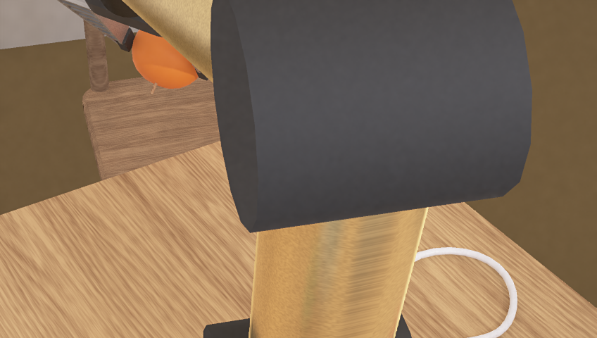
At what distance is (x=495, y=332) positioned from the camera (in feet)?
2.872

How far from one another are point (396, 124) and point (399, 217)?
0.057 meters

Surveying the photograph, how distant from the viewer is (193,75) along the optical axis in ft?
3.386

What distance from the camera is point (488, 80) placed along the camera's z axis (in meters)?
0.390

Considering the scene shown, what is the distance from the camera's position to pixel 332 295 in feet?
1.532

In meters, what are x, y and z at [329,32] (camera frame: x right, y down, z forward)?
(0.010, -0.042, 0.385)

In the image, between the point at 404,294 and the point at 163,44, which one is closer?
the point at 404,294

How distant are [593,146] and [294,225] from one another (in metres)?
2.249

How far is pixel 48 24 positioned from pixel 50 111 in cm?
31.0

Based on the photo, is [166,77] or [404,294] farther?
[166,77]

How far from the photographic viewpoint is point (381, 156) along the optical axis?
38.9 cm

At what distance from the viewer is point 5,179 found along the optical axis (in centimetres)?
247.8

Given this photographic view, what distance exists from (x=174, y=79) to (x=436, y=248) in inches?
10.13

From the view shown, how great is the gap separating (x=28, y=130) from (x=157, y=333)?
71.44 inches

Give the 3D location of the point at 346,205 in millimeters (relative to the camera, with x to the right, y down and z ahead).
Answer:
(16, 12, 402)

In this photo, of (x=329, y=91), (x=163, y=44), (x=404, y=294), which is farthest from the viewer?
(x=163, y=44)

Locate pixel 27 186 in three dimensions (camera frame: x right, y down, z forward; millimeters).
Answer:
(-536, 34, 2459)

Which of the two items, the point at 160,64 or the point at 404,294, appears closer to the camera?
the point at 404,294

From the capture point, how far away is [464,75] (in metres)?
0.389

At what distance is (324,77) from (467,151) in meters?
0.053

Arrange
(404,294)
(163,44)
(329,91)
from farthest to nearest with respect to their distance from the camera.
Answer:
(163,44)
(404,294)
(329,91)

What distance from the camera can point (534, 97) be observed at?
273.8 centimetres

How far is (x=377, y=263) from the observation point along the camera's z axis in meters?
0.454
